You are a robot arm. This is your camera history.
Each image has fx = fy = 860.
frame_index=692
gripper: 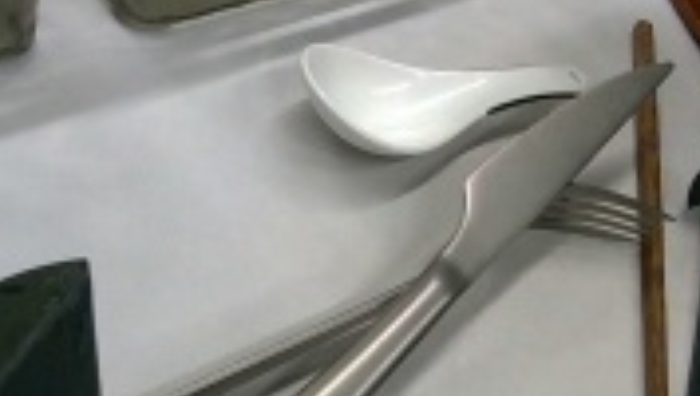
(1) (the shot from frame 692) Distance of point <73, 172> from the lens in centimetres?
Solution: 21.7
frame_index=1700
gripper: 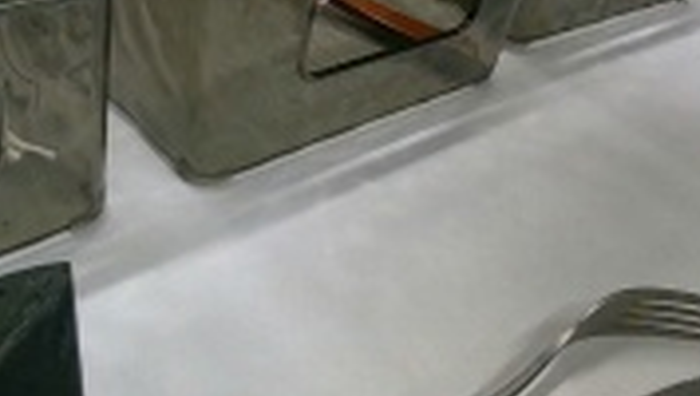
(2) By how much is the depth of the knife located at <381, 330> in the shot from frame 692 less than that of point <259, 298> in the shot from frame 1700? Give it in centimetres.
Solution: 4.1
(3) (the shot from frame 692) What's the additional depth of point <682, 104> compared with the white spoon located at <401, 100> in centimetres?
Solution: 8.0
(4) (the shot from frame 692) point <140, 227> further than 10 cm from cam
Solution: Yes
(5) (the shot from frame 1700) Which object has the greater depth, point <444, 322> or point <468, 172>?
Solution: point <468, 172>
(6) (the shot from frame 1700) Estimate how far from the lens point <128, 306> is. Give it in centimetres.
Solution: 22.9
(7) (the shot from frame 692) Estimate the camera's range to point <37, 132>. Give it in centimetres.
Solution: 22.0
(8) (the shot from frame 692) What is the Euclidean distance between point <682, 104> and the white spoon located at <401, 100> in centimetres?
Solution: 14.1
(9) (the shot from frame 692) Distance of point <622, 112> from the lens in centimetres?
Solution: 26.2
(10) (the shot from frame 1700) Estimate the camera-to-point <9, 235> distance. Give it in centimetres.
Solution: 22.8
